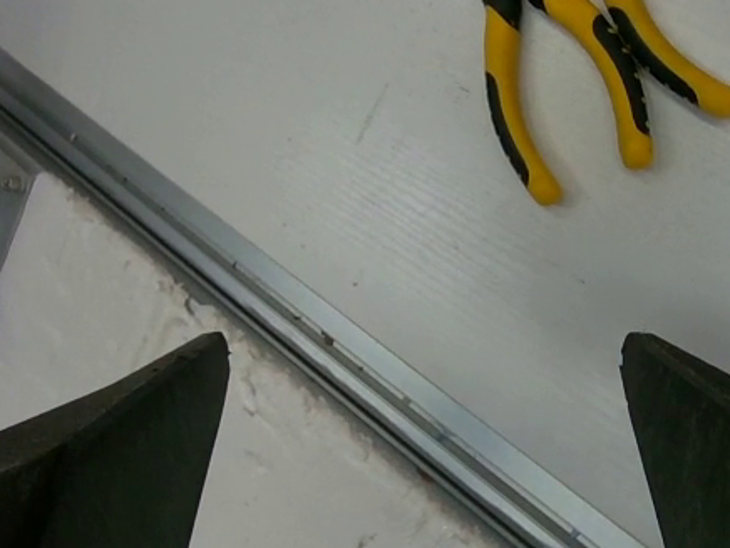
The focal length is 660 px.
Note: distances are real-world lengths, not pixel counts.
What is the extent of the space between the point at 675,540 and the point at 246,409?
0.807 ft

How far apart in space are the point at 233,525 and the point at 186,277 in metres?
0.128

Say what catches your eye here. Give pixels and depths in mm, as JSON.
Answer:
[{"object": "aluminium rail", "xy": [307, 329], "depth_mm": 325}]

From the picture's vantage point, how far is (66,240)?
0.397 metres

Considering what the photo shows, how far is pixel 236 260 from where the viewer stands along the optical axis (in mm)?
344

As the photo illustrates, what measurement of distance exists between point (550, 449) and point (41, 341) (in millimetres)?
311

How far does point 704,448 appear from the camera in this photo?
10.2 cm

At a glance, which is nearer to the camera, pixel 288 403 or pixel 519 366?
pixel 519 366

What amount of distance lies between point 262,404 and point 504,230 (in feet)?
0.483

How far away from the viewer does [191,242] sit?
1.186 feet

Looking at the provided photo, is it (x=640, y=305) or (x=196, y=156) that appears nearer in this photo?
(x=640, y=305)

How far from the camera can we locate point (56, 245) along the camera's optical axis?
402mm

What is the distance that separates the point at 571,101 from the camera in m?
0.249

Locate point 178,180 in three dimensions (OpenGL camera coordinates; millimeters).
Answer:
(-99, 50, -360)

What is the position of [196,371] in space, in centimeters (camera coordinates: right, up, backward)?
(-3.3, -1.9, -13.5)

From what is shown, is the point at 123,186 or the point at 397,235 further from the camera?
the point at 123,186

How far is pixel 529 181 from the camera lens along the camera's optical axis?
0.809ft

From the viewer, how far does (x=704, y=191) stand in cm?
22.6
